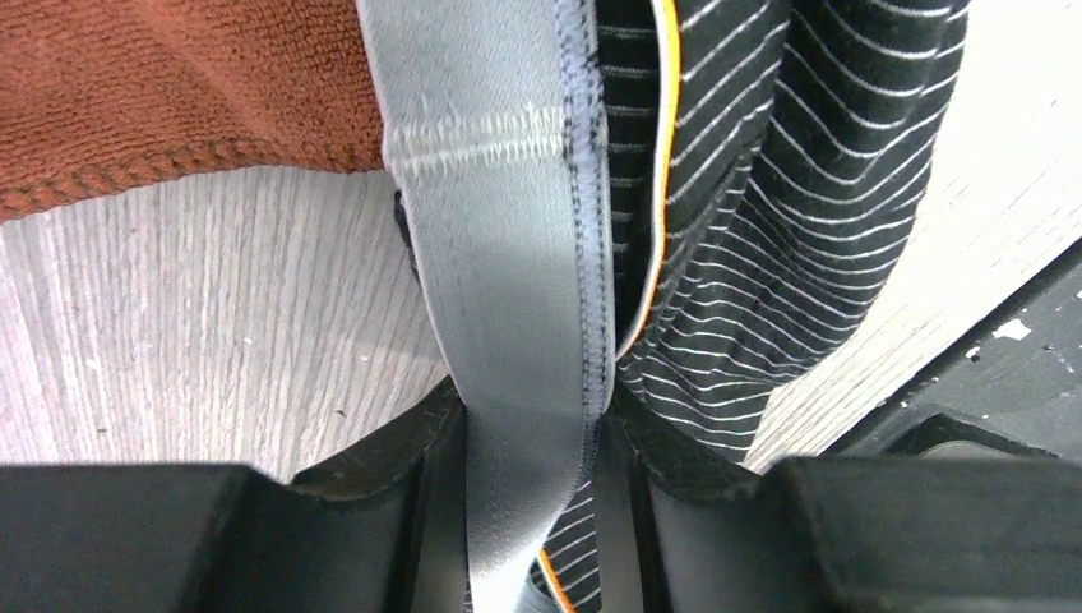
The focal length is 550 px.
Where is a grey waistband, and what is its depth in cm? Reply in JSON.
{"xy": [486, 75], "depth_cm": 7.7}
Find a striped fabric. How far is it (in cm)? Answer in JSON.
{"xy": [817, 77], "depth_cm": 8.9}
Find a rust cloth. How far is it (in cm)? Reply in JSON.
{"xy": [160, 90], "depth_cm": 9.3}
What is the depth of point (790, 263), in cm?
11.8
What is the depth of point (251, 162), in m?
0.10
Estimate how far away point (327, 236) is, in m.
0.13
